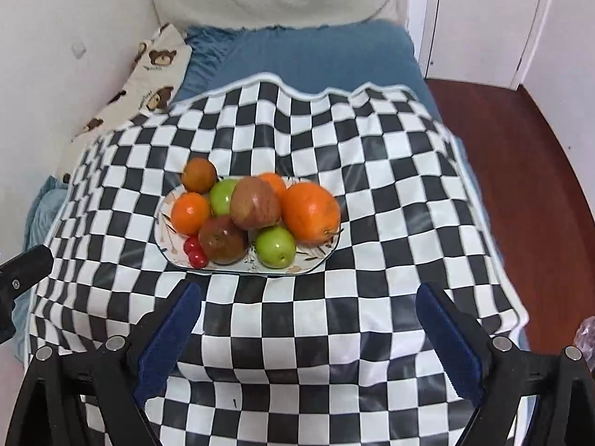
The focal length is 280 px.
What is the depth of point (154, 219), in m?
0.42
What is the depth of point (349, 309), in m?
0.32
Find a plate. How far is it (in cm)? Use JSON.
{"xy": [308, 258], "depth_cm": 38.6}
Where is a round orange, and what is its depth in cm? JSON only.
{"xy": [310, 212], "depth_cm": 36.3}
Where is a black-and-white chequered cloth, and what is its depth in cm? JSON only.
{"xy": [310, 382], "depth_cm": 32.1}
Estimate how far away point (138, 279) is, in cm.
35.8
